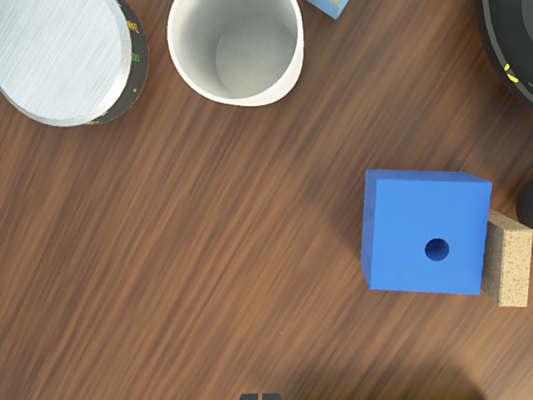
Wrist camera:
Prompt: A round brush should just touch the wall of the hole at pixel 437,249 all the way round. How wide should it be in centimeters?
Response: 1.3

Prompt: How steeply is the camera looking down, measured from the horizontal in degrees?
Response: 78

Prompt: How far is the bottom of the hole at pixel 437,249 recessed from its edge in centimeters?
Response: 2.2

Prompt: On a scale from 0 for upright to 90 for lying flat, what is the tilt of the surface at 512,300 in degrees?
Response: 90

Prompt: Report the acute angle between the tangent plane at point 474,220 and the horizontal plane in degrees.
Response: 0

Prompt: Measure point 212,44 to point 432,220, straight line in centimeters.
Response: 15.6

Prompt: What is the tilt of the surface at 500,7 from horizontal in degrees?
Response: 35

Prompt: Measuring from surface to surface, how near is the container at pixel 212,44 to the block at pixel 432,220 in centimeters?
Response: 6.5

